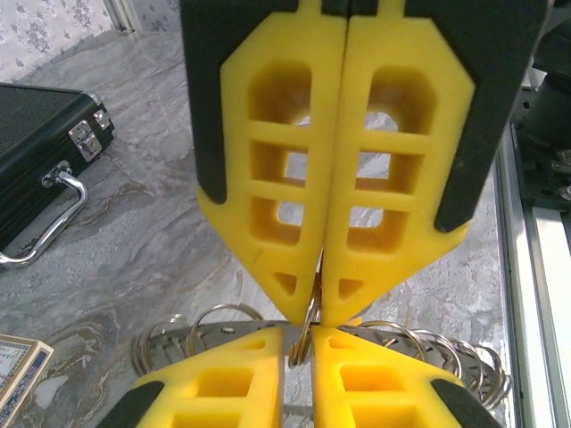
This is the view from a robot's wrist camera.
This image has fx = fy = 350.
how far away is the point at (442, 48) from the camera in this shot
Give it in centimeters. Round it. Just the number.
5
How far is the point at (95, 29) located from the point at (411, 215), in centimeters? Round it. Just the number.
87
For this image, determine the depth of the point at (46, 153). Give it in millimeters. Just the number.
344
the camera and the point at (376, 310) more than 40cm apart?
no
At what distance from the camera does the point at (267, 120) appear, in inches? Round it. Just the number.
3
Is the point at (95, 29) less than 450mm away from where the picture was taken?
no
